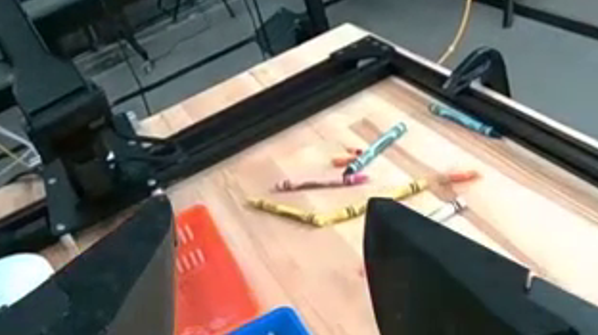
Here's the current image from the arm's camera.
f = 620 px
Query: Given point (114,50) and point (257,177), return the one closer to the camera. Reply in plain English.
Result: Point (257,177) is in front.
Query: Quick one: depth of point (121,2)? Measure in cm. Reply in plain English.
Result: Roughly 98.8 centimeters from the viewpoint.
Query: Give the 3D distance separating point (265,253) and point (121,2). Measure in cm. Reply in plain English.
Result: Best guess: 61.0 centimeters.
